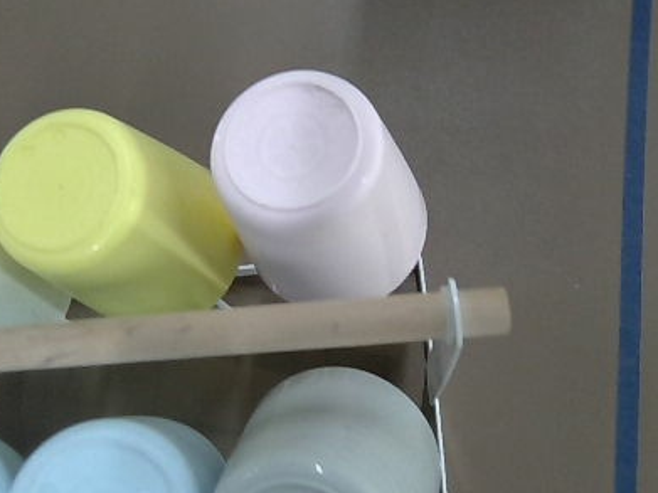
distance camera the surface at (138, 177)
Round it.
It's about 25 cm away.

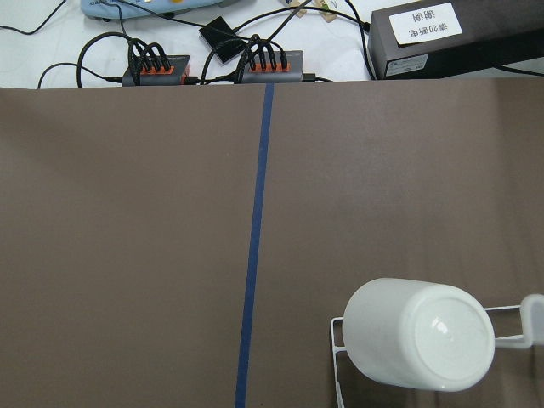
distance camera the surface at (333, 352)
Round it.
It's about 36 cm away.

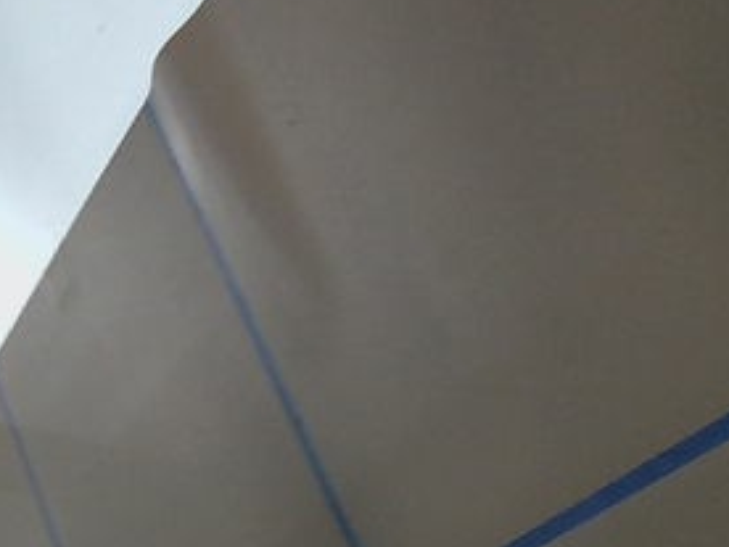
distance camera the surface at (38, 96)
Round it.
It's about 121 cm away.

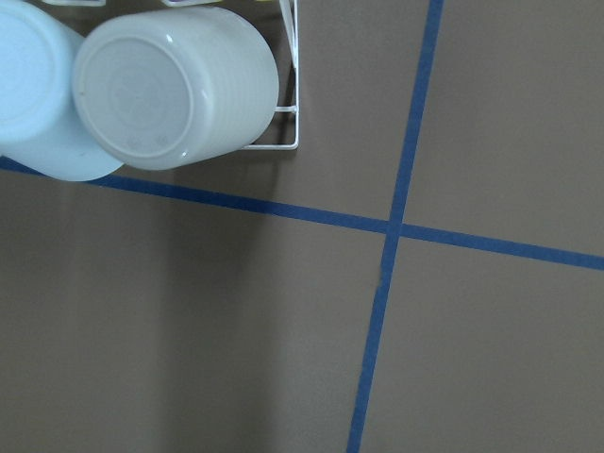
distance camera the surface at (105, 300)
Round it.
It's about 34 cm away.

